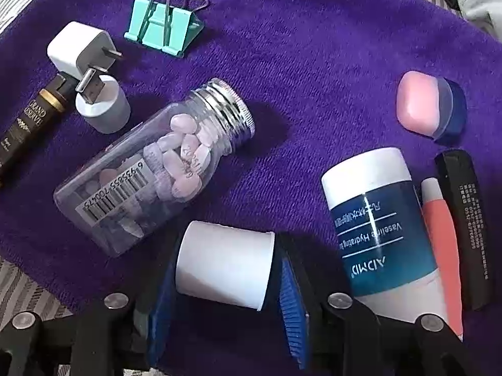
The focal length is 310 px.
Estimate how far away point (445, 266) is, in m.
0.11
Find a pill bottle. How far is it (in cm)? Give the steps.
Position in the image: (149, 173)
Edge pixels: (132, 129), (187, 204)
Size in the image = √((187 − 132)² + (204 − 129)²) = 93 px
Actual size ≈ 3.7 cm
Depth = focal length × actual size ÷ size in the image = 310 × 3.7 ÷ 93 = 12.3 cm
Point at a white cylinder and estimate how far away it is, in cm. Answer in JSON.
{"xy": [225, 265], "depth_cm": 9.9}
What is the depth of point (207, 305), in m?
0.12
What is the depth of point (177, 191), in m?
0.12
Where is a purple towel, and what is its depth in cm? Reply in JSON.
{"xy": [318, 43], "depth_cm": 16.6}
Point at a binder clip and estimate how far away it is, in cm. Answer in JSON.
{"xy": [163, 27], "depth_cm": 16.2}
